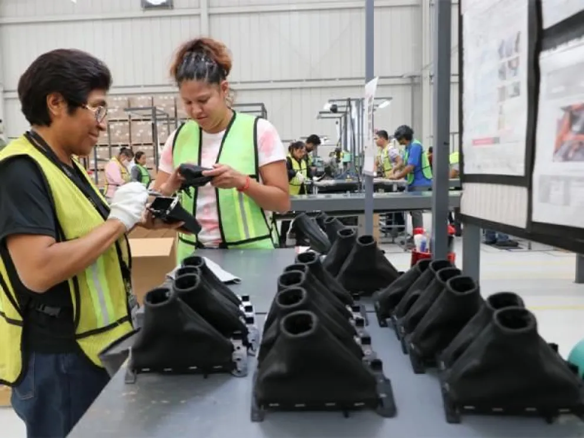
From the lens, the white work glove at (129, 204) is about 236 centimetres away.
The camera depth at the spot at pixel (353, 283) is 230 centimetres.
Taking depth into account, the white work glove at (129, 204) and the spot at pixel (501, 95) are 113 centimetres apart.
